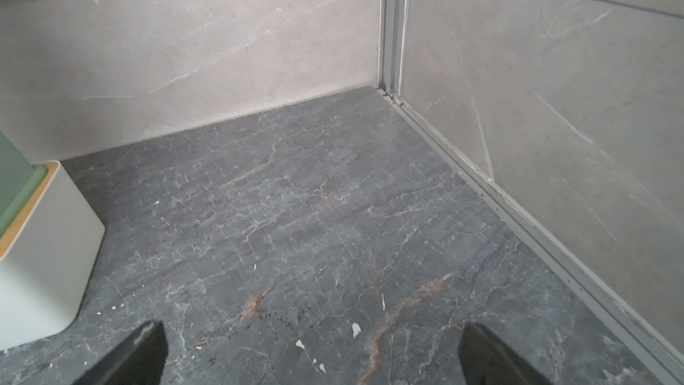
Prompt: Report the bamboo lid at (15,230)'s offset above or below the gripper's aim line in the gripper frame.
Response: 6.2 centimetres down

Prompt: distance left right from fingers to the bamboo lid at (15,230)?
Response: 23.7 centimetres left

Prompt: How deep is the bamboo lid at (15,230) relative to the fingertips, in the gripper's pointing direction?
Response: 12.6 centimetres

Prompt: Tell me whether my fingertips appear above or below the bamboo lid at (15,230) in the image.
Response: below

